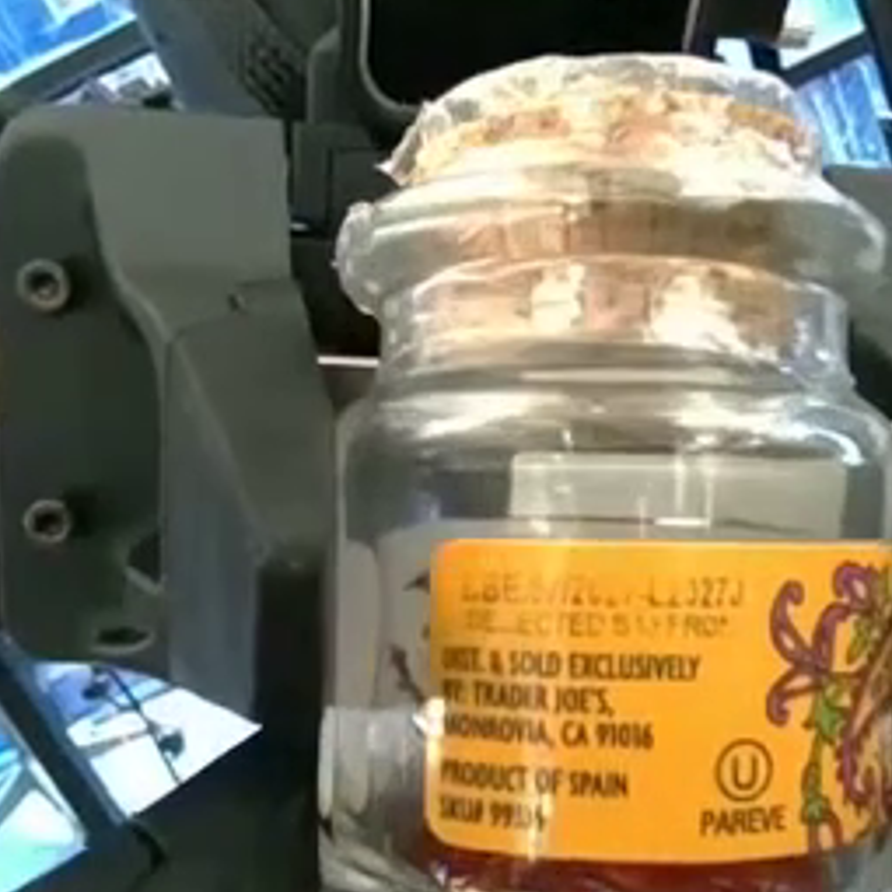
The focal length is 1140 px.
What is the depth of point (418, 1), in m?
0.144
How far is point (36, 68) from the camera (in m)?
2.786
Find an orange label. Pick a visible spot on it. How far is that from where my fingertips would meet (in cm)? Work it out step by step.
Where the fingertips would meet: pixel (573, 733), depth ≈ 11.0 cm
Orange label: pixel (662, 729), depth ≈ 6.5 cm
Forward = object depth - fingertip depth = 6.5 - 11.0 = -4.5 cm
Right of the fingertips ≈ 0.1 cm
Down from the fingertips ≈ -0.8 cm
Straight-line distance = √(forward² + right² + down²) = √((-4.5)² + 0.1² + (-0.8)²) = 4.6 cm
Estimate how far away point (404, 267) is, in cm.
7.6
